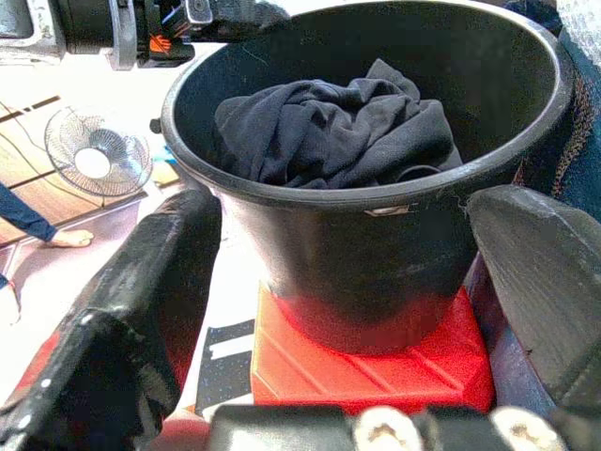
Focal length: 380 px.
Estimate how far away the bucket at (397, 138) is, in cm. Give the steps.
True size: about 26.7 cm
Endpoints: (252, 240), (549, 33)
Size in pixels = sqrt((549 - 252)^2 + (240 - 33)^2) = 362 px
Distance from the camera = focal length * true size / size in pixels = 380 * 26.7 / 362 = 28.0 cm
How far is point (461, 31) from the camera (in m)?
0.364
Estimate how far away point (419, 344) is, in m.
0.416
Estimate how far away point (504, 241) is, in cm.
8.8
